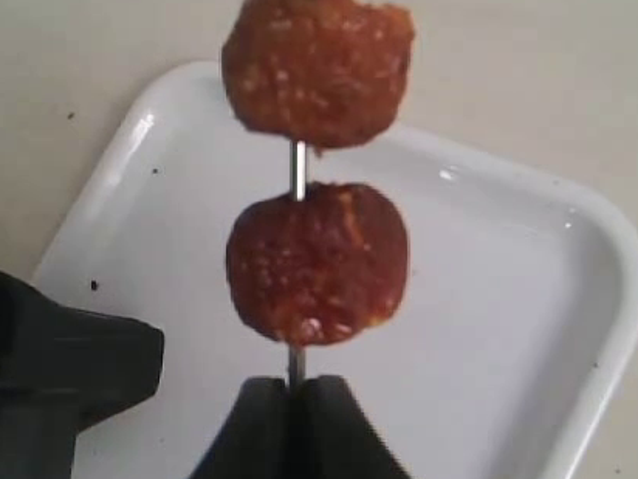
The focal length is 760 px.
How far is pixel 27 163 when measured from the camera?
0.318 metres

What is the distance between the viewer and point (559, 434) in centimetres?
19.7

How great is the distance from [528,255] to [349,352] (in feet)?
0.194

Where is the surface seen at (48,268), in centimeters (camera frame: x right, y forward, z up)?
(-10.0, 28.0, -1.1)

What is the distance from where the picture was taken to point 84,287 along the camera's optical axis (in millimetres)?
279

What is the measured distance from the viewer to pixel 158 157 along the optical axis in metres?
0.285

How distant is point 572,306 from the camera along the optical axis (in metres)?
0.209

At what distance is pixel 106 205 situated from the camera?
0.283 m

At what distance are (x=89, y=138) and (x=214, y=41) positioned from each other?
6.5cm

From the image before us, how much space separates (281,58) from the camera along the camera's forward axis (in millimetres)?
104

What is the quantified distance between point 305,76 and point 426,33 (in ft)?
0.534

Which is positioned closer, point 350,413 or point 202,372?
point 350,413

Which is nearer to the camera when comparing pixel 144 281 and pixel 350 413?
pixel 350 413

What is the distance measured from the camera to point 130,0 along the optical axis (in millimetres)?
322

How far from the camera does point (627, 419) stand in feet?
0.644

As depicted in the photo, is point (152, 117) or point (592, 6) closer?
point (592, 6)

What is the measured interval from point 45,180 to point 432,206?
16.6 cm

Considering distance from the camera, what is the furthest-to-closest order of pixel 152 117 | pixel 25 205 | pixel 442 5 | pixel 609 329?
pixel 25 205 → pixel 152 117 → pixel 442 5 → pixel 609 329

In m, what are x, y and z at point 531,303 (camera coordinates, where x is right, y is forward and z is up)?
(0.058, 0.213, -0.017)

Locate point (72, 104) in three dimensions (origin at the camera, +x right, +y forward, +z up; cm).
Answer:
(-10.4, 31.8, 5.7)

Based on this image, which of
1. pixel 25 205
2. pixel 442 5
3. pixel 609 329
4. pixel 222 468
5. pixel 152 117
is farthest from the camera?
pixel 25 205

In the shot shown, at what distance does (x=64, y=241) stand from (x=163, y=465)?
9.2cm
